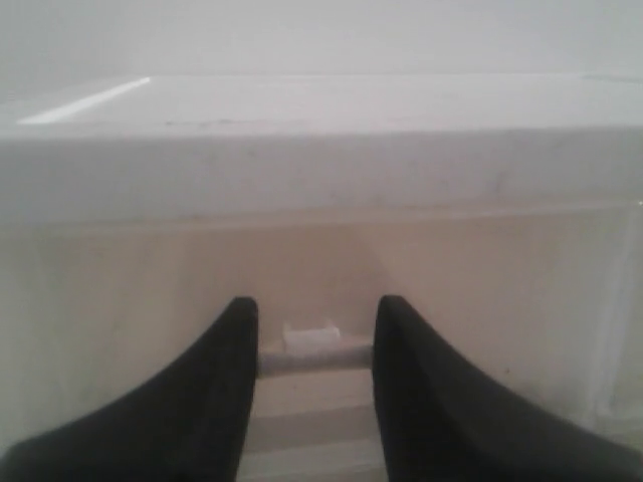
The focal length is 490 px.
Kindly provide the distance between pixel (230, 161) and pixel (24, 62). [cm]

roughly 26.4 centimeters

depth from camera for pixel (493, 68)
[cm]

Its depth is about 34.0 centimeters.

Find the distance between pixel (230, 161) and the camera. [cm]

Depth: 10.8 centimeters.

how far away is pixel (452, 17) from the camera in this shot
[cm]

Roughly 32.3 centimeters.

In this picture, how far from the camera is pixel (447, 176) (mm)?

Somewhere near 118 millimeters.

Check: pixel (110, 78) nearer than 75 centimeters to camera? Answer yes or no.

yes

